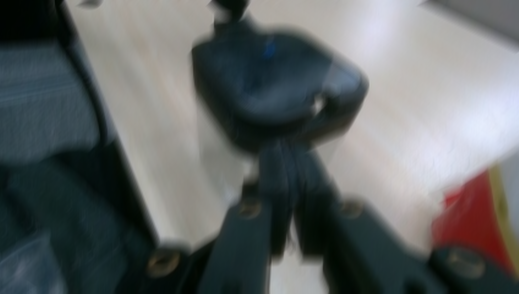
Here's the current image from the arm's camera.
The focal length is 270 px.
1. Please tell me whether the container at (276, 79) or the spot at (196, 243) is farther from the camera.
the spot at (196, 243)
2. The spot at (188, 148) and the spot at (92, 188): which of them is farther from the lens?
the spot at (92, 188)
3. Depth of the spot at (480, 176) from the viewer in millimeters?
143 millimetres
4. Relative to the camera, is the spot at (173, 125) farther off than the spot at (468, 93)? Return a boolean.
false
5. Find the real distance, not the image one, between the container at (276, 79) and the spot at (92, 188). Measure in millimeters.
216 millimetres
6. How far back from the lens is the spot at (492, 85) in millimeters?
338 millimetres
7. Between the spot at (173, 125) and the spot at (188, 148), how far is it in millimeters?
28 millimetres
